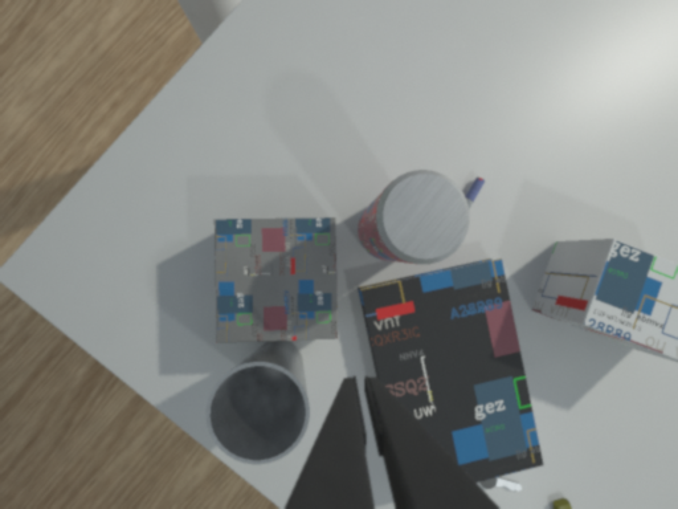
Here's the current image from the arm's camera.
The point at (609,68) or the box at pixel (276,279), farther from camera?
the point at (609,68)
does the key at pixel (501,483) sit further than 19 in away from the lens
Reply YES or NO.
NO
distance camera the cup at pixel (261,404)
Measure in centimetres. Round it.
roughly 29 cm
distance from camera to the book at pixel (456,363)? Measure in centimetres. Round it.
roughly 32 cm
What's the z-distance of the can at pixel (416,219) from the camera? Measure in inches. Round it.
roughly 8 in
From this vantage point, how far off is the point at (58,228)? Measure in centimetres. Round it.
roughly 31 cm
